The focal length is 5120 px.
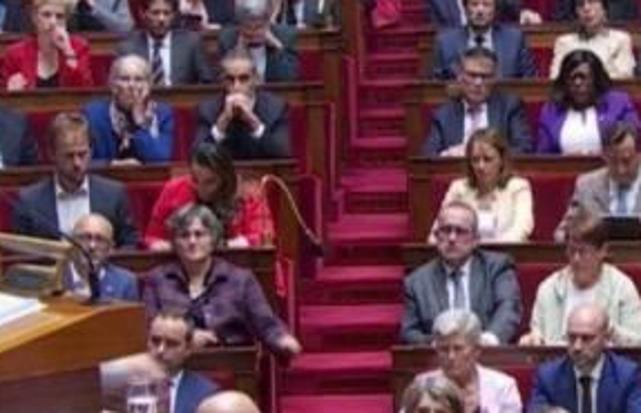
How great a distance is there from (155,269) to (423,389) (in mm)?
1761

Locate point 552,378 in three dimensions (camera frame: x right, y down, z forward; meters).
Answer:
(0.44, 0.33, 9.72)

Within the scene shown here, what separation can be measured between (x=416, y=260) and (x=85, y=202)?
2.50 feet

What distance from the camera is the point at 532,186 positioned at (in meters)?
11.5

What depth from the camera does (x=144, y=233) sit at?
11.4 metres

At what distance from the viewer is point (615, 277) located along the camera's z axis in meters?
10.5

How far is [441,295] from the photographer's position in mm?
10594

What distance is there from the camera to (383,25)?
1495cm

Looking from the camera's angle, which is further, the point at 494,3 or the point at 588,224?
the point at 494,3

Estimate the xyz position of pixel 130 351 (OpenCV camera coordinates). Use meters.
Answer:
(-0.16, 0.12, 4.26)

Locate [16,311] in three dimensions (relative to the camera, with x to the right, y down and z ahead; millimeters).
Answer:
(-254, 88, 4290)

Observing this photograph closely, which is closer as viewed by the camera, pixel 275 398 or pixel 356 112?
pixel 275 398

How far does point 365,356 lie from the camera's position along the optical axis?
37.9ft

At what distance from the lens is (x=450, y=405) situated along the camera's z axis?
8752 millimetres

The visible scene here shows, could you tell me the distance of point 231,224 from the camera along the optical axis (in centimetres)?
1108

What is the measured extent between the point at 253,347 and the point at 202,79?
2.91 metres

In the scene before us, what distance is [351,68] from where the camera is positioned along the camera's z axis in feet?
45.4

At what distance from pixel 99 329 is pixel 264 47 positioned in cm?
866

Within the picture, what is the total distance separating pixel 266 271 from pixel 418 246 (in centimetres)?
35

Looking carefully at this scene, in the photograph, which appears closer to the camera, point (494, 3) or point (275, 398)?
point (275, 398)

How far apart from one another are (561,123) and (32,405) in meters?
7.84
